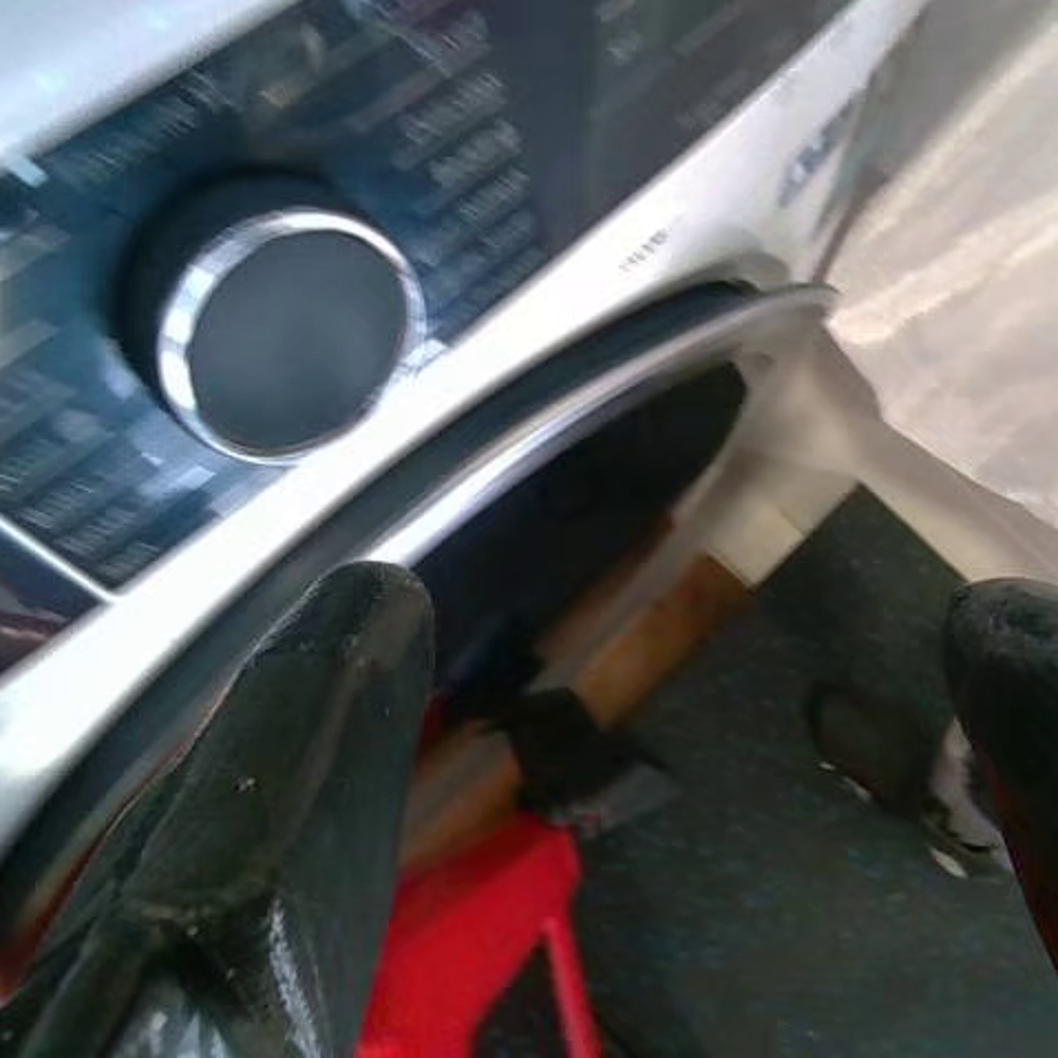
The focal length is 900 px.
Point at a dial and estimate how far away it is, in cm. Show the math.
Position in the image: (292, 330)
Edge pixels: (174, 206), (361, 419)
Span in the image = √((361 - 174)² + (419 - 206)²) = 283 px
Physical span ≈ 4.9 cm
Depth = focal length · physical span / span in the image = 900 · 4.9 / 283 = 15.6 cm
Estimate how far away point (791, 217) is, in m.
0.320
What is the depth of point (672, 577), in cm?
87.6
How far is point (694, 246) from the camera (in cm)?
27.7
